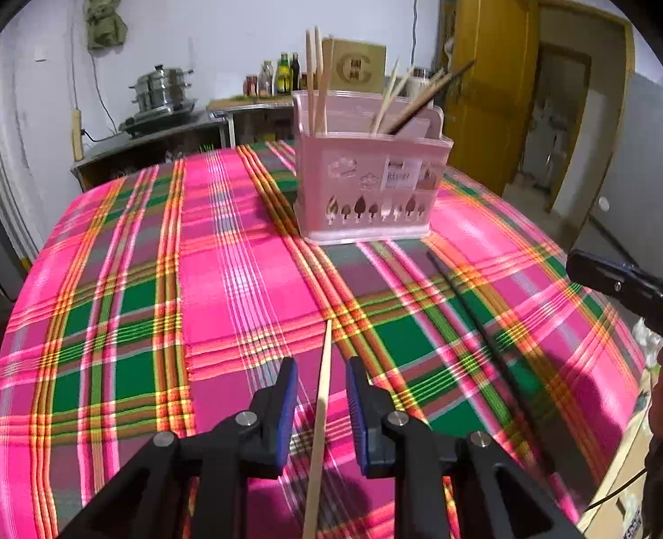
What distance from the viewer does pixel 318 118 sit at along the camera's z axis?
0.636ft

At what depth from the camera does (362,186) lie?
24.4 centimetres

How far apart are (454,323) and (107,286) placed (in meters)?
0.325

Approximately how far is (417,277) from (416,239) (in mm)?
62

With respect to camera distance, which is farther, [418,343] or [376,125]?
[376,125]

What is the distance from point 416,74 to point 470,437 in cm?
146.1

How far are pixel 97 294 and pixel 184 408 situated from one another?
0.545 feet

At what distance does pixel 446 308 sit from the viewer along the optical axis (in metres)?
0.218

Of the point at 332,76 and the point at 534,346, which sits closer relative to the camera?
the point at 534,346

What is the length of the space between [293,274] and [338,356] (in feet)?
0.281

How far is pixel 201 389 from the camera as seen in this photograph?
14.9 centimetres

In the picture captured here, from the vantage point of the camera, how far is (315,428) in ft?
0.457

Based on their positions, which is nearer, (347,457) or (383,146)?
(347,457)

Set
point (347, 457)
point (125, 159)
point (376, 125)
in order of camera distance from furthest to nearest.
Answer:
point (125, 159) → point (376, 125) → point (347, 457)

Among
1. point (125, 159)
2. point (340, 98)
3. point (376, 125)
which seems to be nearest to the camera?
point (376, 125)

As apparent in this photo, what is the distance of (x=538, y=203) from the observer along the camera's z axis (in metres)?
2.481

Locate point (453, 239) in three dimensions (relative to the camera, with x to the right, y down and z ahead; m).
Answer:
(0.142, -0.036, 0.297)

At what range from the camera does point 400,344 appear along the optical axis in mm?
188

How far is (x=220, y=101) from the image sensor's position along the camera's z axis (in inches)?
40.15

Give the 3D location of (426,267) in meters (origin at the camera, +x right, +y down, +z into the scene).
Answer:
(0.091, -0.003, 0.255)

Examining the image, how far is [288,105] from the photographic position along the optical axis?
0.975 metres

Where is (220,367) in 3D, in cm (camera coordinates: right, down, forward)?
(-7.4, 6.4, 16.3)

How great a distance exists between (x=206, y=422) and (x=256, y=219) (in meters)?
0.222
